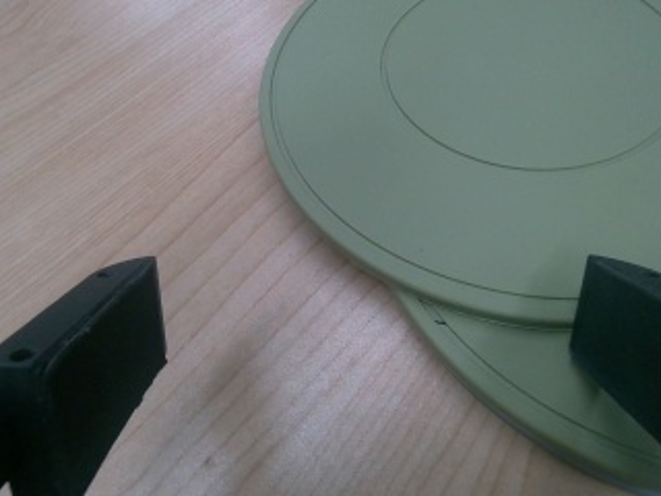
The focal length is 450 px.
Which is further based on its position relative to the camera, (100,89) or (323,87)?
(100,89)

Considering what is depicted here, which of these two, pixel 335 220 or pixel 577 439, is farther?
pixel 335 220

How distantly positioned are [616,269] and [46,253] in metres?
0.152

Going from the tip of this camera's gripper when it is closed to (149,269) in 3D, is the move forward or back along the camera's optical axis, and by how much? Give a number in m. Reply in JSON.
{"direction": "back", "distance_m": 0.030}

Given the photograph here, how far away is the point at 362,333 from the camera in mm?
116

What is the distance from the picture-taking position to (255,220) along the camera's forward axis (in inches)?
5.33

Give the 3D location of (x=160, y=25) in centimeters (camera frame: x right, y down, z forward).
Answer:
(-7.2, -9.3, 18.5)

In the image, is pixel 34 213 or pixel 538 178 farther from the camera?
pixel 34 213

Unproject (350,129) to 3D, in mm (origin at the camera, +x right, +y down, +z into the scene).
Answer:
(6, -35, 133)

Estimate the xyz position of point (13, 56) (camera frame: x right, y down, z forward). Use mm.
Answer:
(-137, -82, 188)

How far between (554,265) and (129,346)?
0.085 m

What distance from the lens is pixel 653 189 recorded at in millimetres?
101

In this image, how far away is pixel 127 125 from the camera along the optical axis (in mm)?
161

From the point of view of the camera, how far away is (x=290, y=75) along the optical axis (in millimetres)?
143

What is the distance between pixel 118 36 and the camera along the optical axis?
18.5 centimetres

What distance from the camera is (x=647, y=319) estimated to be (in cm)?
7.2

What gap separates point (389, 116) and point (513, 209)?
0.047 meters

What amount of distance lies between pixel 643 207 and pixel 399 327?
0.199 feet

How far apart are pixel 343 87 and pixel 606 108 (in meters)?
0.074

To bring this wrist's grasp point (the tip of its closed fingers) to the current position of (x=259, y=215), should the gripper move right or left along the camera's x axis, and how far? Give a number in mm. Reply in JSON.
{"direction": "left", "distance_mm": 28}

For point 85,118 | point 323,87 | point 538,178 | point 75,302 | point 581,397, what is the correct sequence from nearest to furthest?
point 75,302 < point 581,397 < point 538,178 < point 323,87 < point 85,118

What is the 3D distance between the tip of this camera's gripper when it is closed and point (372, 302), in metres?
0.010

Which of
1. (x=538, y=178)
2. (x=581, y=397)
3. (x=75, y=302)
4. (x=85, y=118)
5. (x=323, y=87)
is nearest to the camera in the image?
(x=75, y=302)

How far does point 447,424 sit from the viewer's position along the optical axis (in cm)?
10.5

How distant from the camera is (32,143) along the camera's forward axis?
0.162 meters

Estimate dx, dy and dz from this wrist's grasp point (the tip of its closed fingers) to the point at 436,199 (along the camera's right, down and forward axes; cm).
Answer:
(2.2, -2.0, 0.6)

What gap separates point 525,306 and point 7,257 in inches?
6.01
